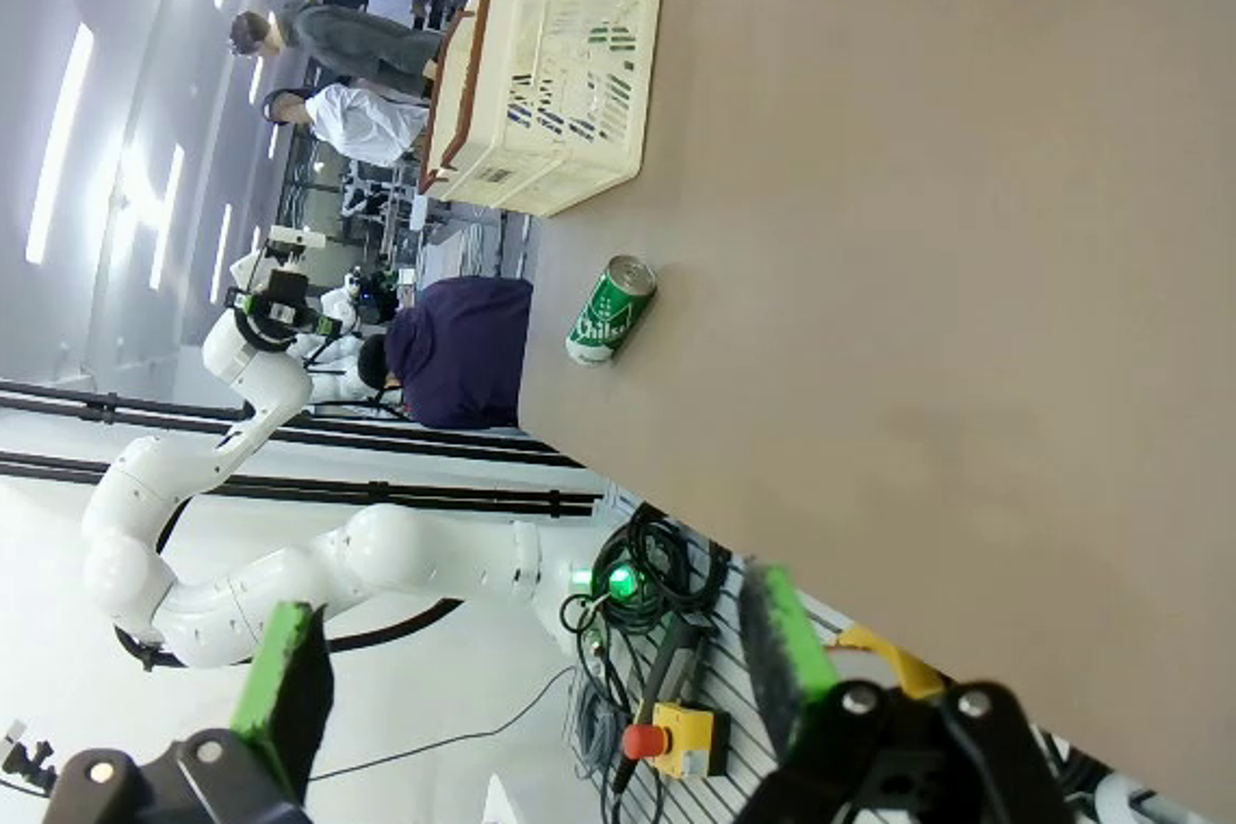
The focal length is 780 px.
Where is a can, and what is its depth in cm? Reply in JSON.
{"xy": [608, 309], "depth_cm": 78.6}
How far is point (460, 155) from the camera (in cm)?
83.9
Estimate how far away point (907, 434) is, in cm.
39.9
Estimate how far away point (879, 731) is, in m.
0.094
